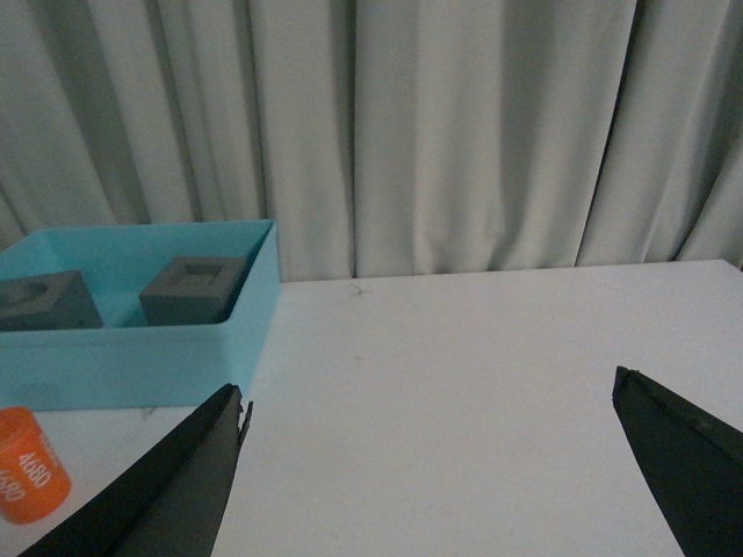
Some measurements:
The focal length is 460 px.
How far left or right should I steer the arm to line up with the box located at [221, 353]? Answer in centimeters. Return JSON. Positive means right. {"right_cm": -14.6}
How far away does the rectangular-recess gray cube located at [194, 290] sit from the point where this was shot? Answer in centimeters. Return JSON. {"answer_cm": 49.4}
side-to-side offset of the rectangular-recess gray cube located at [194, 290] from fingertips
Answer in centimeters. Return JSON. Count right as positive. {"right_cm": -20.0}
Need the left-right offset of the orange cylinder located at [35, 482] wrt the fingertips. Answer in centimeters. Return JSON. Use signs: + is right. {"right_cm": -26.5}
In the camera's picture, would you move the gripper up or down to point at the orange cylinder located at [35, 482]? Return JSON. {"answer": "down"}
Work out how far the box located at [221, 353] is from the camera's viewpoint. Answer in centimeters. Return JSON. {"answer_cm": 41.7}
